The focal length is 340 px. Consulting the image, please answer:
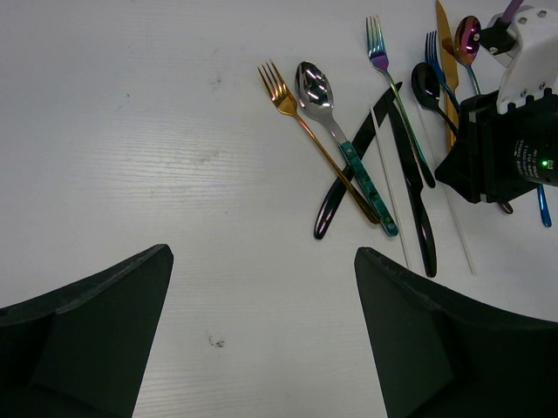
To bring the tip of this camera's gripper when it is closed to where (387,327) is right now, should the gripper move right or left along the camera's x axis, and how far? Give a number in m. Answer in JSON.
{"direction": "right", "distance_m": 0.042}

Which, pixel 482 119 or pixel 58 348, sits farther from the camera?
pixel 482 119

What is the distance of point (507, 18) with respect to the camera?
25.1cm

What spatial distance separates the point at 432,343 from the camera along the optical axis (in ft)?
0.26

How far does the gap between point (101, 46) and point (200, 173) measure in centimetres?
16.8

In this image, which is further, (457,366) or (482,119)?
(482,119)

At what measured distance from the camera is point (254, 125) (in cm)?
36.5

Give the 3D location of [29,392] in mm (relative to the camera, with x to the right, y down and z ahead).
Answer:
(-49, 36, 68)

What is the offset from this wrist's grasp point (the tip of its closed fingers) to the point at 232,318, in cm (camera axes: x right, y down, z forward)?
(-3.7, 8.5, 18.5)

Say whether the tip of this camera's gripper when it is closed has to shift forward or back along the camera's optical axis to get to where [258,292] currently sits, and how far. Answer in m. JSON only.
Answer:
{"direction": "forward", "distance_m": 0.193}

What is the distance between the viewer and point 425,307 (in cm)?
8.2

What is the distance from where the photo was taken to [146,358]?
0.12 meters

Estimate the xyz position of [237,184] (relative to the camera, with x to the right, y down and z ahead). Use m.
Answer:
(-0.039, -0.032, 0.353)

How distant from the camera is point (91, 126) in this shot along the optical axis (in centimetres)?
33.6

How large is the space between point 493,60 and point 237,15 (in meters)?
0.33

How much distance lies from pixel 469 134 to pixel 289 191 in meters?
0.17

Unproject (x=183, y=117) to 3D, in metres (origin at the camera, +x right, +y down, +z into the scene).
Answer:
(-0.096, -0.101, 0.353)

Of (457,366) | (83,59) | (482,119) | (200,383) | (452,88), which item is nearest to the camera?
(457,366)

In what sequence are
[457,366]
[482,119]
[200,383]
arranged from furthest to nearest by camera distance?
[200,383] > [482,119] > [457,366]

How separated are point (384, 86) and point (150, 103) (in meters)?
0.27

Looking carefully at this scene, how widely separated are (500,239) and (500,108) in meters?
0.19

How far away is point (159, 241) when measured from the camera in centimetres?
33.2

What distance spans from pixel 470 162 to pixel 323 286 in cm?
18.4

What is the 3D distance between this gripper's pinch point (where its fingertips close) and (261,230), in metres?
0.20

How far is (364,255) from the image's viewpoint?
14.0 cm

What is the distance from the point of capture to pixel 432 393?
7.9 centimetres
